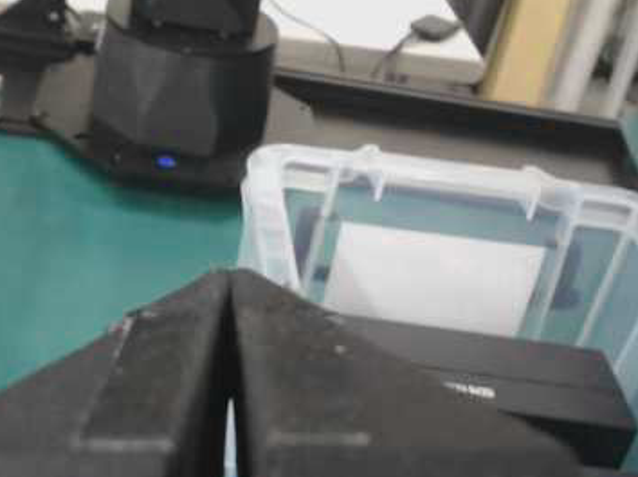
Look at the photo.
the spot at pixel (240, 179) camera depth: 0.74 m
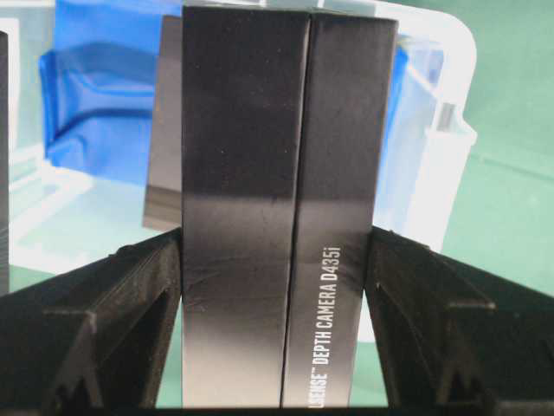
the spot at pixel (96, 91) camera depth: 0.48 m
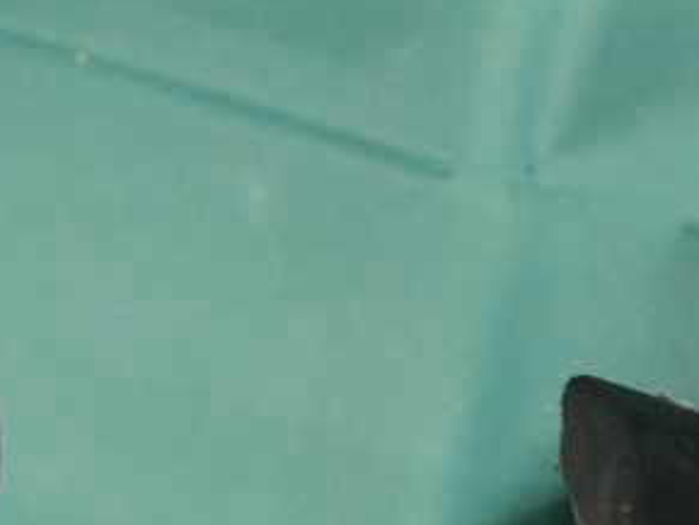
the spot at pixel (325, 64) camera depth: 0.39 m
